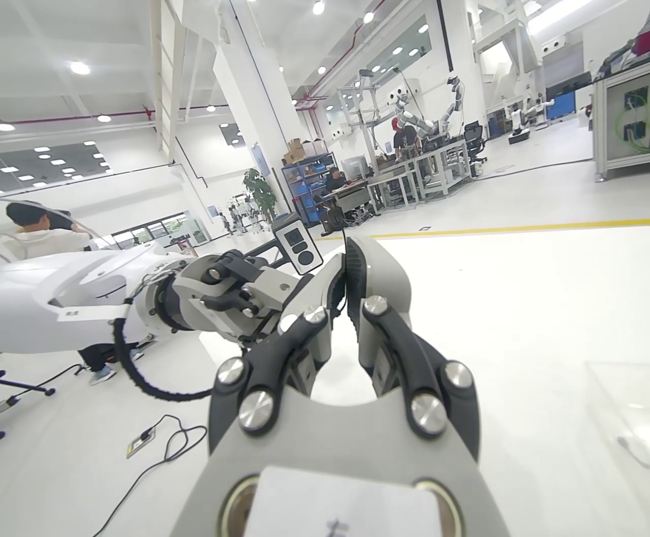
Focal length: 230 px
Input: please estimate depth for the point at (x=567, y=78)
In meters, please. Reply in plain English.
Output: Depth: 4.82 m.
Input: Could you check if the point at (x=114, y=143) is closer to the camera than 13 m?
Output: Yes
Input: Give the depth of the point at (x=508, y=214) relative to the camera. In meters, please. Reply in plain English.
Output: About 2.38 m.
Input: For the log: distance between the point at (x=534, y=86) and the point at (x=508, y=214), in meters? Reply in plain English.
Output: That's roughly 4.92 m.
